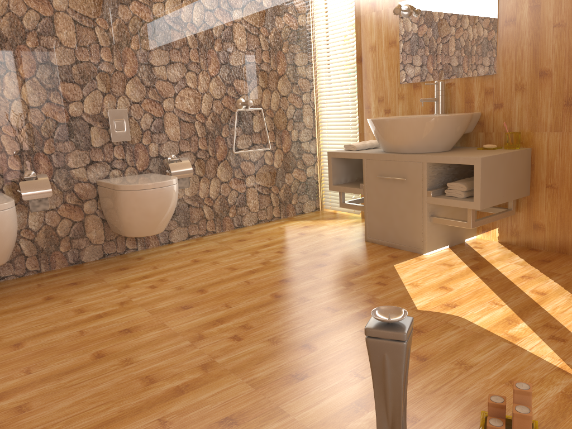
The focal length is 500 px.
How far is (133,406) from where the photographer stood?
1.52 m

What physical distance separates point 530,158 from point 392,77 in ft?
3.66

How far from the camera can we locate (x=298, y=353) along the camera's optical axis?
5.87 feet

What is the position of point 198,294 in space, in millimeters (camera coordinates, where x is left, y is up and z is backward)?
(435, -394, -2451)

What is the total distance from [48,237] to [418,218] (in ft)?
7.13

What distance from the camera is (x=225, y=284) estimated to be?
8.43 ft

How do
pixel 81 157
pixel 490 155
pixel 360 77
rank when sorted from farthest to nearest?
pixel 360 77 → pixel 81 157 → pixel 490 155

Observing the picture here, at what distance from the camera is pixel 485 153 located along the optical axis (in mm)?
2602

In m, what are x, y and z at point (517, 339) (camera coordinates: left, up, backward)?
(-0.83, -0.45, -1.78)

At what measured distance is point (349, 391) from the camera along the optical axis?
1.53m

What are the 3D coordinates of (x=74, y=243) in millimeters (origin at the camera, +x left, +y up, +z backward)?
(1298, -177, -3042)

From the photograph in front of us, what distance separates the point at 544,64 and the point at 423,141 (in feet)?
2.38

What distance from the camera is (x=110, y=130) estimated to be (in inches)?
121

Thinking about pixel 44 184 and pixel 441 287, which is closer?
pixel 441 287

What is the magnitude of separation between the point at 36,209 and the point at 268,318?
155cm

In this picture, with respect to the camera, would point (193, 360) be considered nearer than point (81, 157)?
Yes

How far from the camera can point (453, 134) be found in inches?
110

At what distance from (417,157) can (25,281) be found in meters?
2.33

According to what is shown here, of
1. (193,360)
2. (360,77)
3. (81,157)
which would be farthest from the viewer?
(360,77)

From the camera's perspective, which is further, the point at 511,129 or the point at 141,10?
the point at 141,10

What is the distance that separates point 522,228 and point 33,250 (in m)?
2.85

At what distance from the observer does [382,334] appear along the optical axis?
0.90 m

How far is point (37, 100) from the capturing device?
2819 millimetres
